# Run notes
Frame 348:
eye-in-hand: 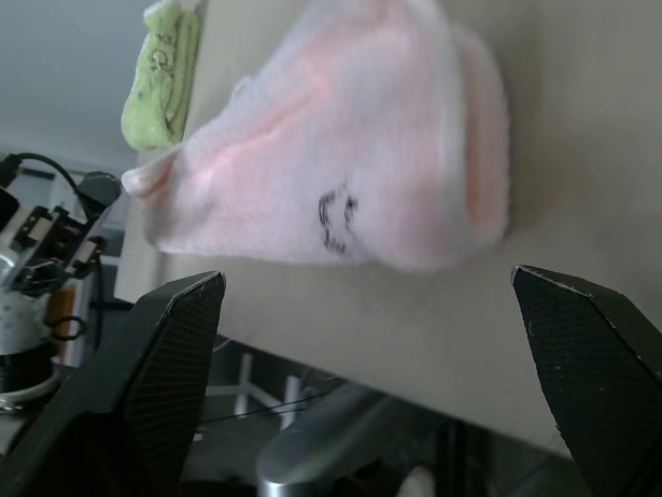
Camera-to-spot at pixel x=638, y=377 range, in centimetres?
About 6.1cm.
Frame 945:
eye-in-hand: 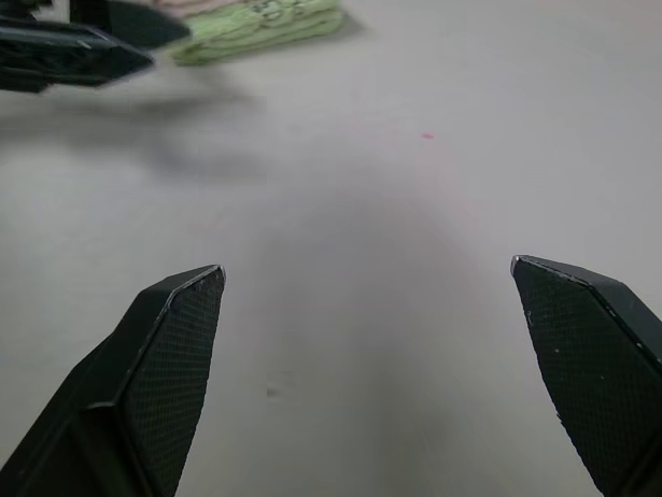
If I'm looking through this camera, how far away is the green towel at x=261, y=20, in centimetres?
About 36.5cm.
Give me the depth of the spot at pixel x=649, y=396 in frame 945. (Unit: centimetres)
About 6.0cm.
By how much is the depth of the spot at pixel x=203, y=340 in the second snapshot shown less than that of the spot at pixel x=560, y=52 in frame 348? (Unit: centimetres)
3.6cm.
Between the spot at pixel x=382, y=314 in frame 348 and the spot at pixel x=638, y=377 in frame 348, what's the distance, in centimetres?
About 11.4cm.
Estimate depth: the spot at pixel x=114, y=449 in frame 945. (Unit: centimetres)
About 5.9cm.
